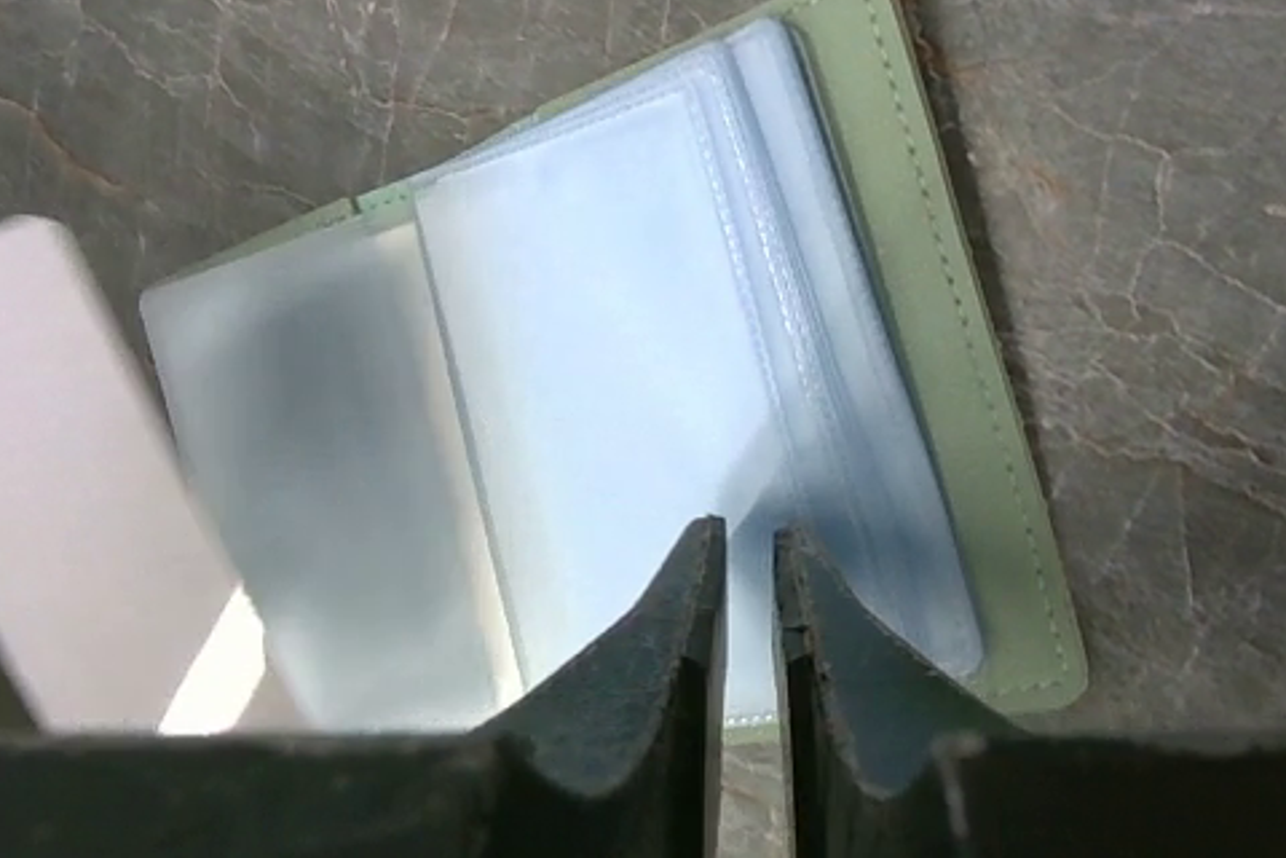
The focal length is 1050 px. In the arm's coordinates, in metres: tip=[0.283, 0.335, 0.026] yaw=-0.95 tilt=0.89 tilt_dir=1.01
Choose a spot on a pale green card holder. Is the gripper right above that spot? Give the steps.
Pale green card holder: at (847, 17)
Going straight down, the gripper lands at: (760, 540)
Gap right in the image ≈ 0.015 m
Gap up in the image ≈ 0.071 m
Image right, in the arm's axes = (cos(yaw), sin(yaw)) = (cos(-0.95), sin(-0.95)) = (0.582, -0.813)
Image up, in the arm's axes = (-sin(yaw), cos(yaw)) = (0.813, 0.582)
Move = gap right × image right + gap up × image up = 0.015 × (0.582, -0.813) + 0.071 × (0.813, 0.582) = (0.066, 0.029) m
Goal = tip + move = (0.283, 0.335) + (0.066, 0.029) = (0.349, 0.364) m
Length of the move = √(0.066² + 0.029²) = 0.072 m
Lined up (within 0.02 m)? 0.072 ≥ 0.02, so no
